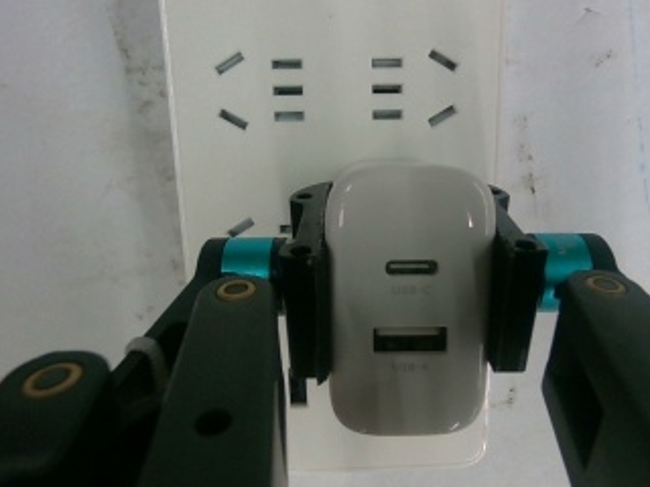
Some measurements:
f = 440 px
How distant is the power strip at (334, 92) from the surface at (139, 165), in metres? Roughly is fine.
0.07

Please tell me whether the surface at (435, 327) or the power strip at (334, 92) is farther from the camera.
power strip at (334, 92)

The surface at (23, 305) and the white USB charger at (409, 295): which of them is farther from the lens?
surface at (23, 305)

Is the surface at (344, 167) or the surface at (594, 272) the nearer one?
surface at (594, 272)

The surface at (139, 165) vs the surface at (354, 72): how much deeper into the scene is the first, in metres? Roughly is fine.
0.04

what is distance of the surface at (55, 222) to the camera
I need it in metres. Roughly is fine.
0.15

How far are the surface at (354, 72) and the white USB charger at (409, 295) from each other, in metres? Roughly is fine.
0.06

